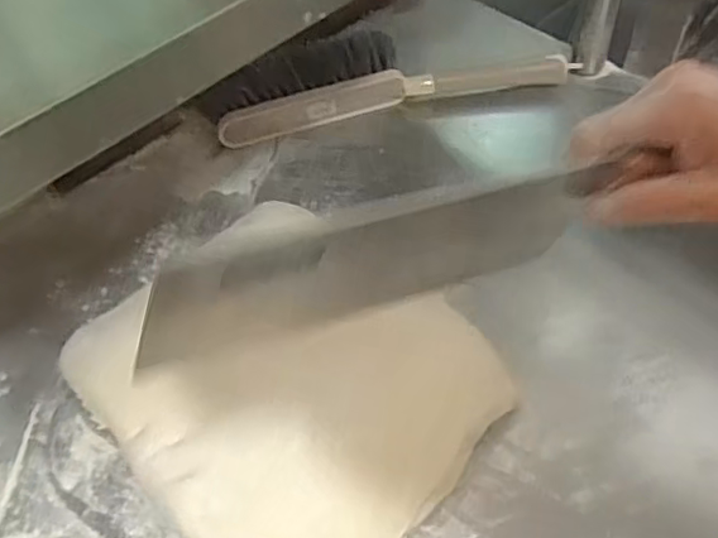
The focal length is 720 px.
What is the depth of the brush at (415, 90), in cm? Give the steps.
Edge pixels: (216, 128), (567, 59)
Real size across the line of sight ≈ 37.8 cm
Apparent size = √((567 − 216)² + (128 − 59)²) = 358 px
Depth = focal length × real size ÷ apparent size = 720 × 37.8 ÷ 358 = 76.0 cm
